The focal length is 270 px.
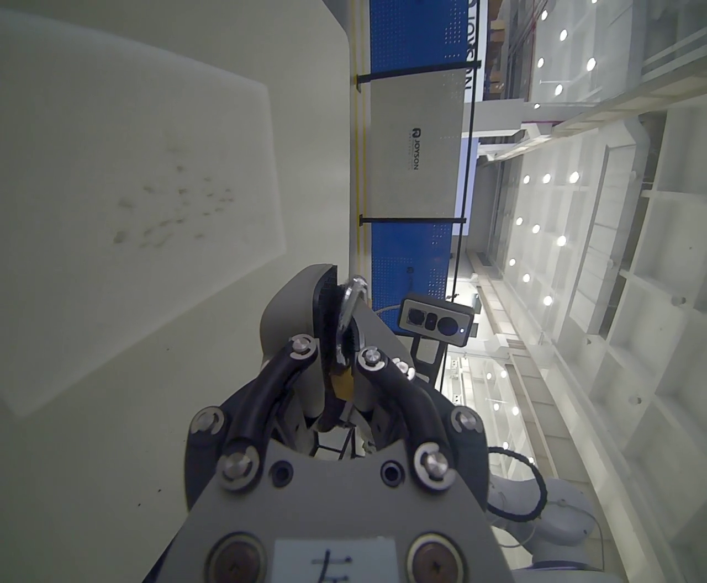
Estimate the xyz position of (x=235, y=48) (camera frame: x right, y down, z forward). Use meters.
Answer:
(-0.104, -0.232, 0.237)

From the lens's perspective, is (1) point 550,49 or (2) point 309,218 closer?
(2) point 309,218

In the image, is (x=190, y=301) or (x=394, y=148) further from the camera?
(x=394, y=148)

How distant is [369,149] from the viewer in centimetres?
260.9

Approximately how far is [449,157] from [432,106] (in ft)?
1.526

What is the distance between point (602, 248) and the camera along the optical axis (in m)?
4.305

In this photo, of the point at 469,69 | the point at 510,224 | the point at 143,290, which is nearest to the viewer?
the point at 143,290

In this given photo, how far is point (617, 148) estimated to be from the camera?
3850 millimetres

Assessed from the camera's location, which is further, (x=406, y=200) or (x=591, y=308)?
(x=591, y=308)

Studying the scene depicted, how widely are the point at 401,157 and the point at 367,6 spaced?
1328 mm

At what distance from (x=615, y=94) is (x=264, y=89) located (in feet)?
19.014

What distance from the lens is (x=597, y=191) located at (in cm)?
431.7

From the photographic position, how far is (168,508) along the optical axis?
0.786 ft

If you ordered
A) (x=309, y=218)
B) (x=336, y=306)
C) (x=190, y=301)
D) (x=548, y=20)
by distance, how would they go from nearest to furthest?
(x=336, y=306), (x=190, y=301), (x=309, y=218), (x=548, y=20)

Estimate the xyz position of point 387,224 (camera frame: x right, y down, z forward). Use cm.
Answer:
(48.4, -74.5, 292.8)

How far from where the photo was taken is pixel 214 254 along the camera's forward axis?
25.3 cm

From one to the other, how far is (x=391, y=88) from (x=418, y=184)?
35.49 inches

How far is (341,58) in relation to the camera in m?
0.481

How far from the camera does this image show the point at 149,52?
0.164 metres

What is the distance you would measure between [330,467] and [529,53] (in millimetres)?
7524

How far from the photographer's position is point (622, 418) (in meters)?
3.918

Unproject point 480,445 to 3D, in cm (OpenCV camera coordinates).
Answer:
(3.7, 4.2, 6.9)

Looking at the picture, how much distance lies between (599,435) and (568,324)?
6.893ft
